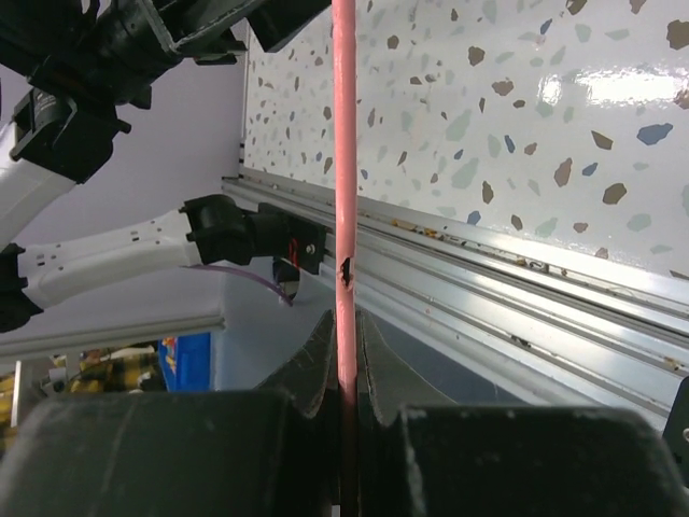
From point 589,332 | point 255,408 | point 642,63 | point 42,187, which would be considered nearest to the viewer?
point 255,408

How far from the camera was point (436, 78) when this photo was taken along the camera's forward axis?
40.1 centimetres

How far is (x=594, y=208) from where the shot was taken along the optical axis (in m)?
0.294

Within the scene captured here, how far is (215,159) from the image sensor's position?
829 millimetres

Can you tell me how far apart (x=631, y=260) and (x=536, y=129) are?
0.119m

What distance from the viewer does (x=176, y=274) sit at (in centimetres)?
84.8

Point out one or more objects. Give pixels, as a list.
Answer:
- pink hanger rod [345, 162]

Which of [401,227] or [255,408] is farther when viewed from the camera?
[401,227]

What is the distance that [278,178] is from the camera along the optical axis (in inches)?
27.09

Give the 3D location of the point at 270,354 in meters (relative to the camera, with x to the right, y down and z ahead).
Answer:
(-0.142, 0.155, 0.731)

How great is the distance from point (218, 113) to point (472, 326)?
65.6 cm

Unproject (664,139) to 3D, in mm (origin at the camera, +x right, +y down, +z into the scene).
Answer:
(193, -78, 258)

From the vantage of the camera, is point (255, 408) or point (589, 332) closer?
point (255, 408)

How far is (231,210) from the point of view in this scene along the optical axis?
1.854ft

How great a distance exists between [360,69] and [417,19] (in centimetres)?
9.6

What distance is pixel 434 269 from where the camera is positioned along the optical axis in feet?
1.379

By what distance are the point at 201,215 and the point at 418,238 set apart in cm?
28.7

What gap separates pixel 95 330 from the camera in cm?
78.1
